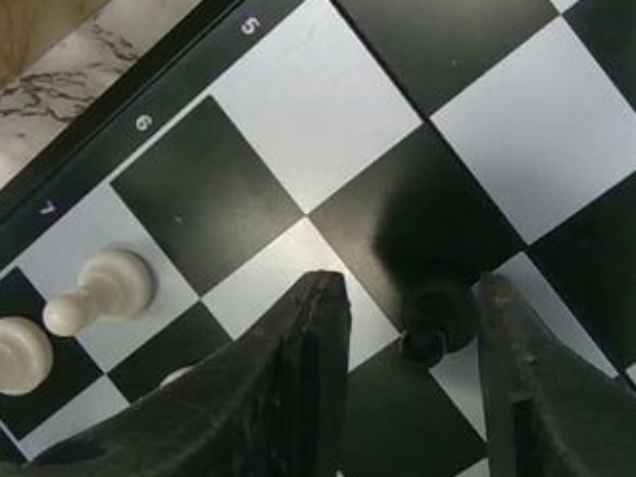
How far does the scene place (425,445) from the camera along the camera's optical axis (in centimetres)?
17.9

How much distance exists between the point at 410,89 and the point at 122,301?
77 millimetres

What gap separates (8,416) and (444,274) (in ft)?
0.369

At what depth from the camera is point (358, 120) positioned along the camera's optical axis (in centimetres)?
16.5

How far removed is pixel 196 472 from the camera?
2.64 inches

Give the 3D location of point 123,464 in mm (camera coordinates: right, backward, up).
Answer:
(-15, -70, -18)

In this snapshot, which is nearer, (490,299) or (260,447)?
(260,447)

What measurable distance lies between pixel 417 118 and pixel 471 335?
0.045 metres

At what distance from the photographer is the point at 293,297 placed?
5.18 inches

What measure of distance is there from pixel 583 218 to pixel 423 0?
0.169ft

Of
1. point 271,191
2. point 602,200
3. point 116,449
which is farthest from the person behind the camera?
point 271,191

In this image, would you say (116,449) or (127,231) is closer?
(116,449)

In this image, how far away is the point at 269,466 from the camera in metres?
0.083

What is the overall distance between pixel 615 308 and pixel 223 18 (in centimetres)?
9.7

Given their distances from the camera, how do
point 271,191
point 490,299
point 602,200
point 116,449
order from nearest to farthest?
point 116,449 → point 490,299 → point 602,200 → point 271,191

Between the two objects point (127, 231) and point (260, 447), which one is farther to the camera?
point (127, 231)

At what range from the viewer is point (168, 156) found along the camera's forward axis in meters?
0.180

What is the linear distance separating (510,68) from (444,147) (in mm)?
20

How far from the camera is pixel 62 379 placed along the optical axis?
204 mm

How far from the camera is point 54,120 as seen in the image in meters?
0.206

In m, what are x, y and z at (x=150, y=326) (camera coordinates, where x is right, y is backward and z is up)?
(-0.036, -0.193, -0.019)

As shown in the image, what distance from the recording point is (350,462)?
186 millimetres

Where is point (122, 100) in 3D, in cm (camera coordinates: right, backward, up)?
(-4.0, -18.1, 2.9)
